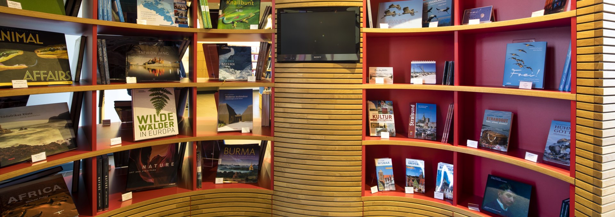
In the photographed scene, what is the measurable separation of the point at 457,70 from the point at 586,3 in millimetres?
928

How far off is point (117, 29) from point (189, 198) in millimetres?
1542

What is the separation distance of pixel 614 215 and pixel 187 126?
3302 millimetres

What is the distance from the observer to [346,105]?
9.71ft

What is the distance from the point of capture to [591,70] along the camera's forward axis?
200 centimetres

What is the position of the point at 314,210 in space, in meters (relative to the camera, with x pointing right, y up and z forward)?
(0.06, -0.91, 3.07)

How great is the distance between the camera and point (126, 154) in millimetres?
3443

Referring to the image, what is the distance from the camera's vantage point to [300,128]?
302 cm

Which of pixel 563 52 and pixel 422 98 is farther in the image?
pixel 422 98

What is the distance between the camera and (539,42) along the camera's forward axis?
99.7 inches

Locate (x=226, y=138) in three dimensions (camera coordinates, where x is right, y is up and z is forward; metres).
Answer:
(-0.73, -0.27, 3.11)

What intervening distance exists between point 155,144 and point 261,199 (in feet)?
3.42

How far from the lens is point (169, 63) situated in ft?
9.86

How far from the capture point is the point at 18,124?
2.35 metres

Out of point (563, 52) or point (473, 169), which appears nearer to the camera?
point (563, 52)

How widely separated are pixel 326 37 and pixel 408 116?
1.16 metres

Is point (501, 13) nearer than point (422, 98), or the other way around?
point (501, 13)

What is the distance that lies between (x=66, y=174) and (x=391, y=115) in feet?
10.4

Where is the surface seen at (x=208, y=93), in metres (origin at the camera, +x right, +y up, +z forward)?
(-1.09, 0.17, 3.78)

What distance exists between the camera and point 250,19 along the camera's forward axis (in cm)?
311

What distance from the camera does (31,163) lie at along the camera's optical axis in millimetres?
2303
